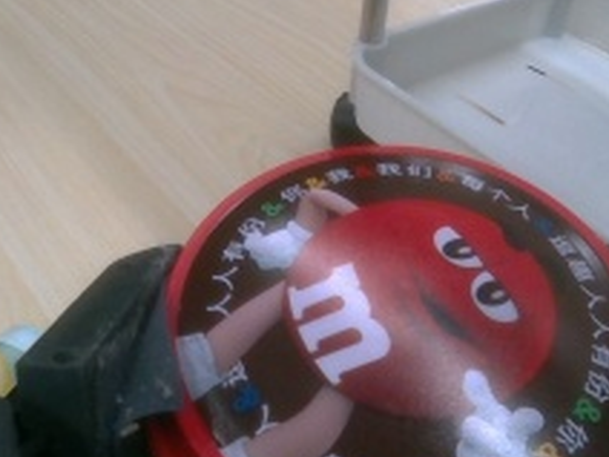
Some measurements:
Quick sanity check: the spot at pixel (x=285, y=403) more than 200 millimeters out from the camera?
no
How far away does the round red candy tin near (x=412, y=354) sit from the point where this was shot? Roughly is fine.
Approximately 77 millimeters.
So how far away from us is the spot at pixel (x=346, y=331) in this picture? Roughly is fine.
79 millimeters.
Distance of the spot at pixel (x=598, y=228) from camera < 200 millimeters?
no
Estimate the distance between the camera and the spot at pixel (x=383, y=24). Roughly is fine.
The spot at pixel (x=383, y=24) sits about 303 millimeters away.
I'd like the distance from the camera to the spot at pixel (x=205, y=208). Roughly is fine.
Approximately 323 millimeters.
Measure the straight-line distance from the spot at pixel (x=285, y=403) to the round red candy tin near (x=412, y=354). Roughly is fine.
17 millimeters
